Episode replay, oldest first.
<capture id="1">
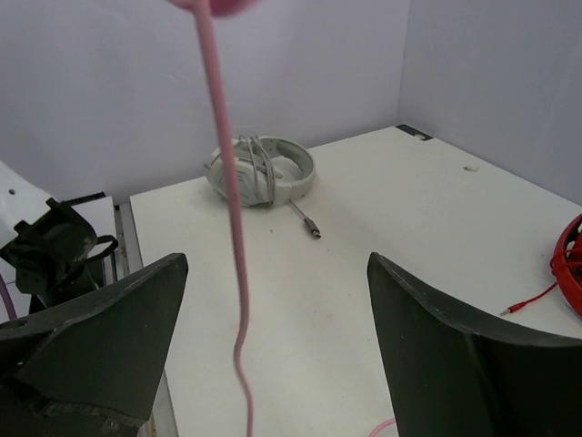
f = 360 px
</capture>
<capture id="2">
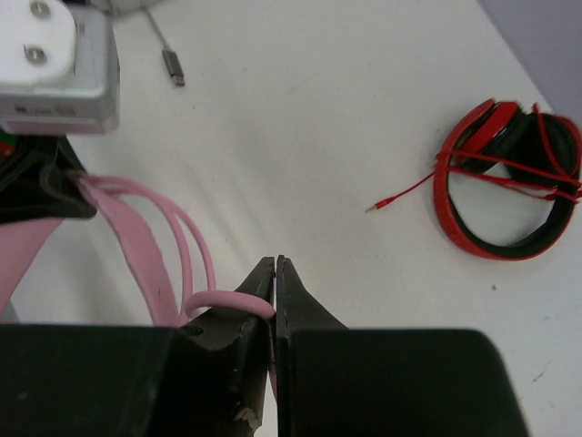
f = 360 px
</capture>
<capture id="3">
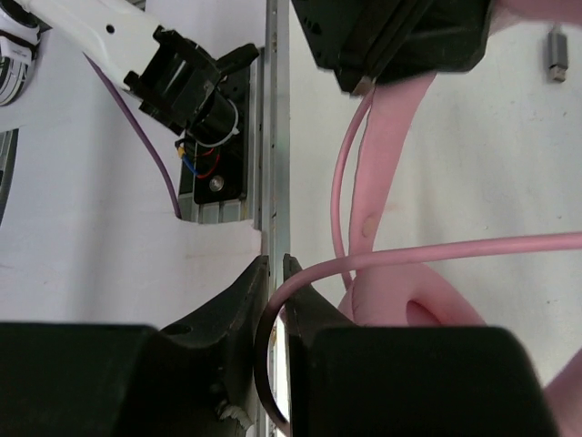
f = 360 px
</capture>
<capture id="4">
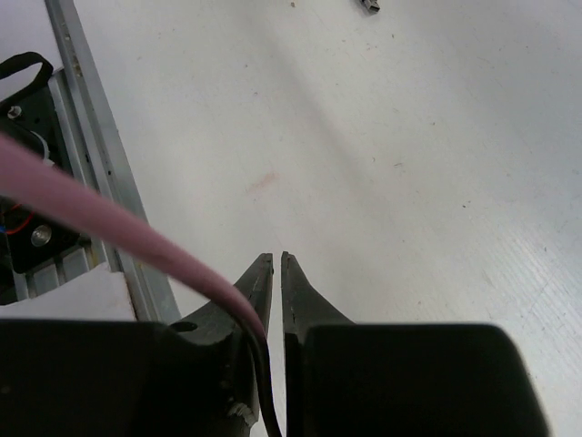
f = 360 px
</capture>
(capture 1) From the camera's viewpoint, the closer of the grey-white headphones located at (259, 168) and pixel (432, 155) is the grey-white headphones located at (259, 168).
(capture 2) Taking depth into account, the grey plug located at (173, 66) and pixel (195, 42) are 5.0 cm apart.
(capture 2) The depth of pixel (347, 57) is 46.4 cm.
